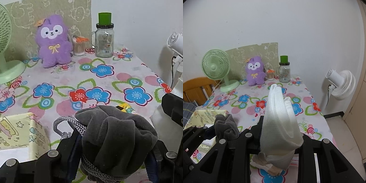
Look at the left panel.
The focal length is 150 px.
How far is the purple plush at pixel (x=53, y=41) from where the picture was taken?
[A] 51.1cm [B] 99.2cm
A
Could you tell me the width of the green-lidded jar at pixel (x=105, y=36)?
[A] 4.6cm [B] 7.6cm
B
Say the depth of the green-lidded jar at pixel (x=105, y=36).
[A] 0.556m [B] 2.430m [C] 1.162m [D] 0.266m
A
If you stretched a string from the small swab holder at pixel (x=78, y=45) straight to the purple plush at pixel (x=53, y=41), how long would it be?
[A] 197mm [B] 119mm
B
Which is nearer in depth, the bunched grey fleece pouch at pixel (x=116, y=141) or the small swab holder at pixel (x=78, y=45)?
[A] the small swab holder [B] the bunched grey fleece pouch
B
